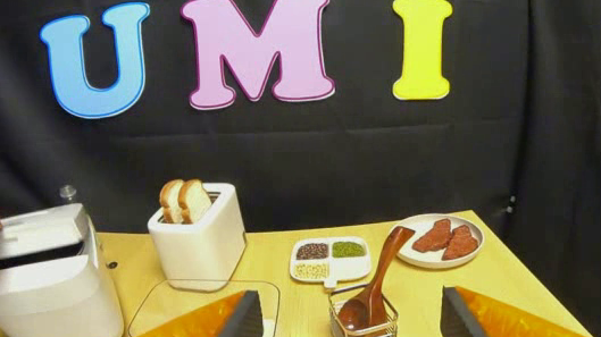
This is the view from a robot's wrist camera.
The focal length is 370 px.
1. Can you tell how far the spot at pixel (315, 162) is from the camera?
38.4 in.
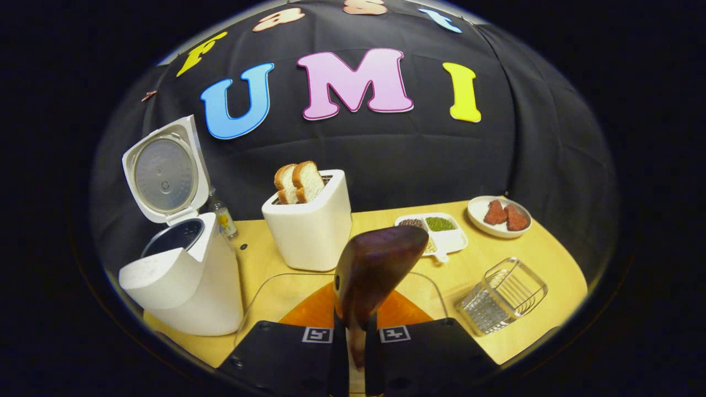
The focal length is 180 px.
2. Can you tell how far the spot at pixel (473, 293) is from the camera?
6.7 in.
